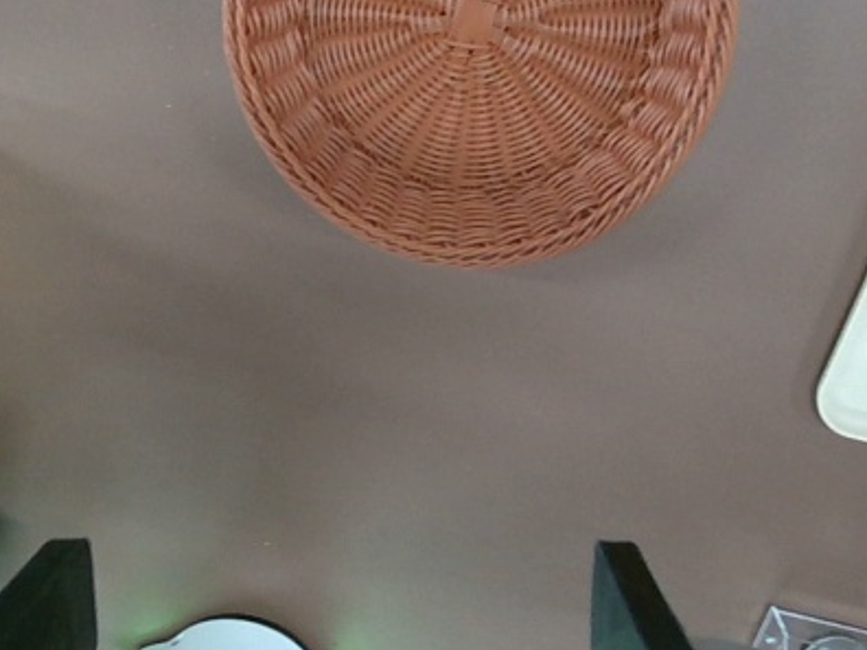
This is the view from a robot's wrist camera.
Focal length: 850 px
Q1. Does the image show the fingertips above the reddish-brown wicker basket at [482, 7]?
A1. No.

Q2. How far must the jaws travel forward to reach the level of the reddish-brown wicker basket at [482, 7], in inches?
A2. 15.4 in.

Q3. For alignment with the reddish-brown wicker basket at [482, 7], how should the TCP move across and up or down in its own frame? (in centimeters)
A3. 5.7 cm to the right, 16.0 cm up.

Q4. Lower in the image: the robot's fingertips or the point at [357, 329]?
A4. The robot's fingertips.

